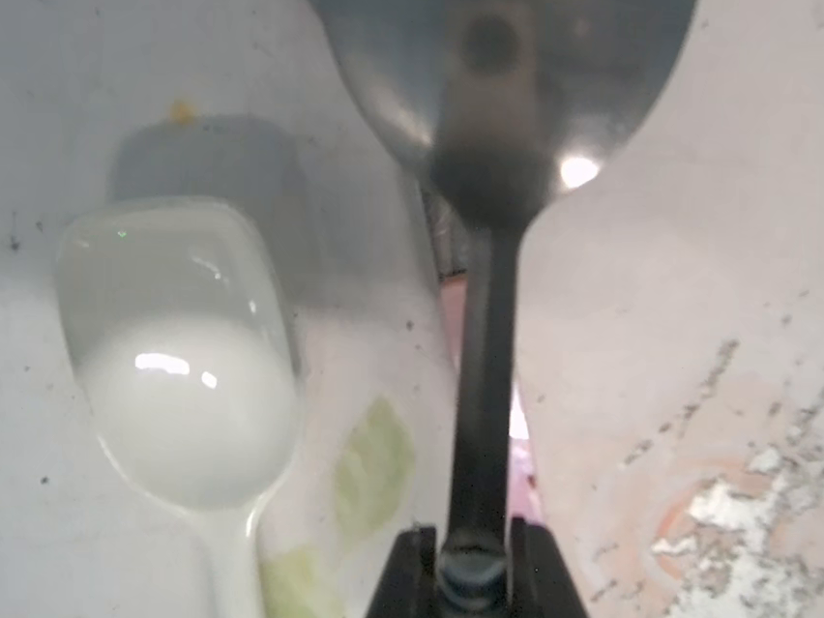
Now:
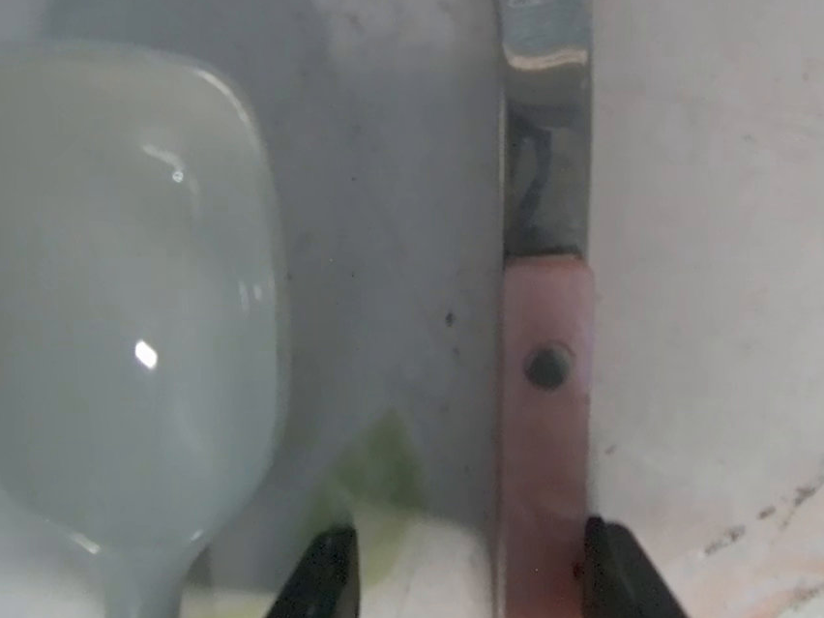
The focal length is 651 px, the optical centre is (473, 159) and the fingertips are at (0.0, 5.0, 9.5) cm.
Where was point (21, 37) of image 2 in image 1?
[102, 195]
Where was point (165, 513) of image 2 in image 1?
[236, 488]
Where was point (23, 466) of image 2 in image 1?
[142, 468]
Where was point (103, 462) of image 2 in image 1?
[192, 458]
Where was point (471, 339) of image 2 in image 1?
[427, 337]
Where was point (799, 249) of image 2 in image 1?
[650, 236]
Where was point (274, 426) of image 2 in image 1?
[299, 417]
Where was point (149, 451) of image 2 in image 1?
[220, 446]
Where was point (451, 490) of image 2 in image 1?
[431, 444]
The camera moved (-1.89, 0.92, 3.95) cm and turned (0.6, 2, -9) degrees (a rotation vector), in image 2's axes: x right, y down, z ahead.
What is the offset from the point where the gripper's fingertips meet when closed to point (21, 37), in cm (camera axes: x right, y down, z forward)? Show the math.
Same point in image 1: (102, 195)
Lens distortion: small, but non-square pixels can throw off triangulation
Depth by eye ≈ 7.8 cm
Right of the camera = (x − centre x) × depth ÷ focal length = (21 − 473) × 7.8 ÷ 651 = -5.4 cm
Down from the camera = (y − centre y) × depth ÷ focal length = (37 − 159) × 7.8 ÷ 651 = -1.5 cm
Offset = (right, down, depth) − fingertips = (-5.4, -1.5, 7.8) − (0.0, 5.0, 9.5) = (-5.4, -6.5, -1.7) cm
Between the fingers? no
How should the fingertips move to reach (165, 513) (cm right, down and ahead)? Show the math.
Same point in image 1: (236, 488)
Lens distortion: small, but non-square pixels can throw off triangulation
Depth by eye ≈ 8.3 cm
Right of the camera ≈ -3.9 cm
Down from the camera ≈ 4.2 cm
Offset = (right, down, depth) − fingertips = (-3.9, 4.2, 8.3) − (0.0, 5.0, 9.5) = (-3.9, -0.8, -1.2) cm
Between the fingers? maybe
